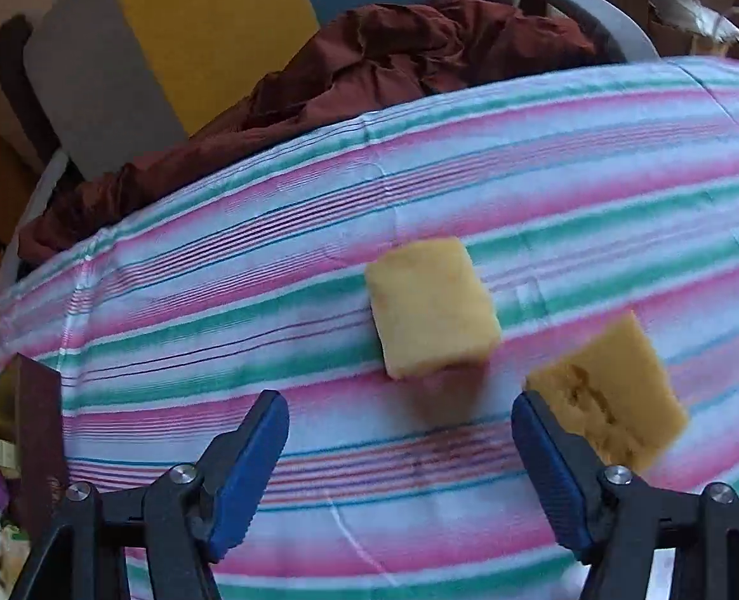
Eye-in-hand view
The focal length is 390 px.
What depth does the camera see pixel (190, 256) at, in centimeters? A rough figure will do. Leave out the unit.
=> 30
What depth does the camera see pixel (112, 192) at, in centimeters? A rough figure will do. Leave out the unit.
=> 38
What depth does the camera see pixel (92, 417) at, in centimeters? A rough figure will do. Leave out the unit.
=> 26
